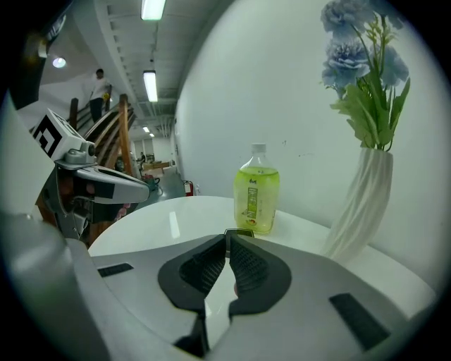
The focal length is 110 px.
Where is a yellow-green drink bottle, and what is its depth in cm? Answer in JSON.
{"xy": [257, 194], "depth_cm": 20.4}
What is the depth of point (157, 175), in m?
3.642
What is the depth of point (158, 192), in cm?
246.0
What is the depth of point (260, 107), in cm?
35.7
